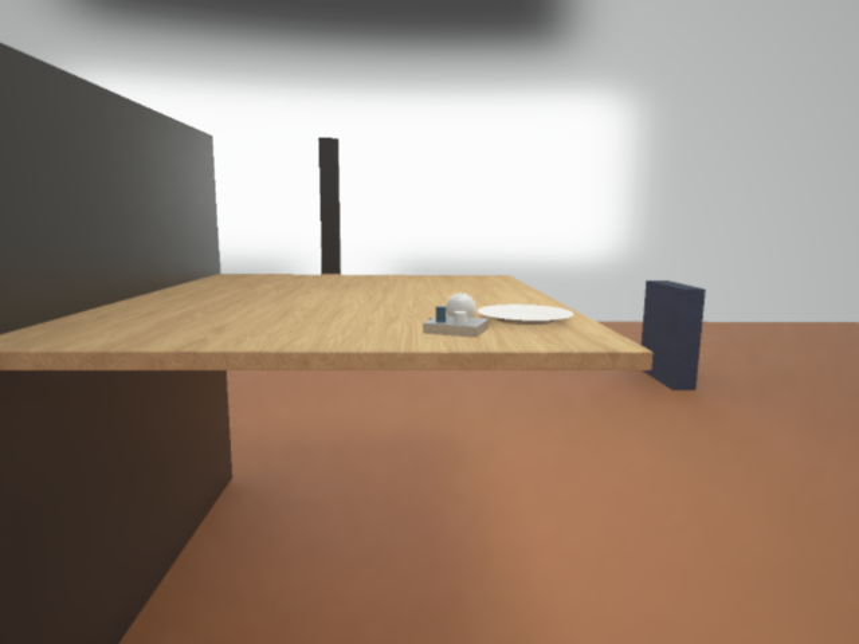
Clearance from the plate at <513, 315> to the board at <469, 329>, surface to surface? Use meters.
0.037
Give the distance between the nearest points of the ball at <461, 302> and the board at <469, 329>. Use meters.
0.012
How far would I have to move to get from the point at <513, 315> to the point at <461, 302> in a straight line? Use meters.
0.147
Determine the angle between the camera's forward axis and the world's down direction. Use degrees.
80
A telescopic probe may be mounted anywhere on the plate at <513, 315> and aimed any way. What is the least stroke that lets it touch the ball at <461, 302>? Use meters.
0.017
